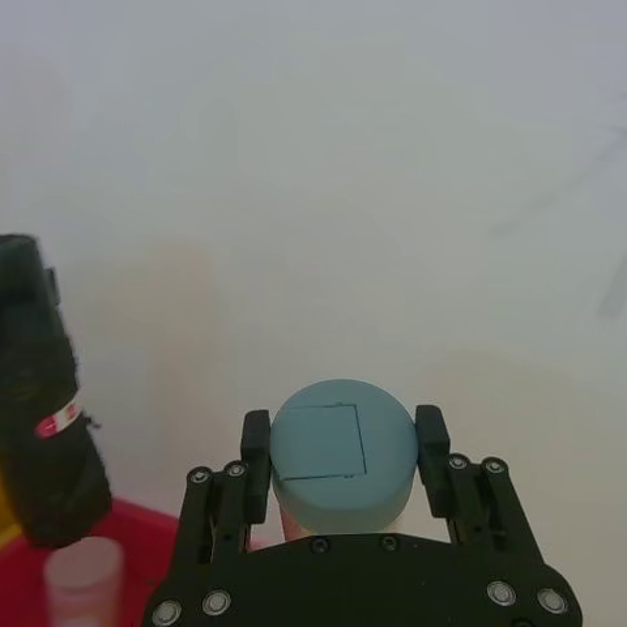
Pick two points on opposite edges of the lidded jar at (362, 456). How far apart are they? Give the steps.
Real size: about 4.4 cm
Edge pixels: (272, 456), (417, 456)
Size in the image = 417 - 272 = 145 px
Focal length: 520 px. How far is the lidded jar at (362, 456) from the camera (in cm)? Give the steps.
Distance from the camera = focal length * real size / size in the image = 520 * 4.4 / 145 = 15.8 cm
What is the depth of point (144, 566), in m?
0.444
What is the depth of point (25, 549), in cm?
39.9
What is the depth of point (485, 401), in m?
0.353
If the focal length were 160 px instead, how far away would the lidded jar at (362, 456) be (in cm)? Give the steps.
Distance from the camera = focal length * real size / size in the image = 160 * 4.4 / 145 = 4.9 cm
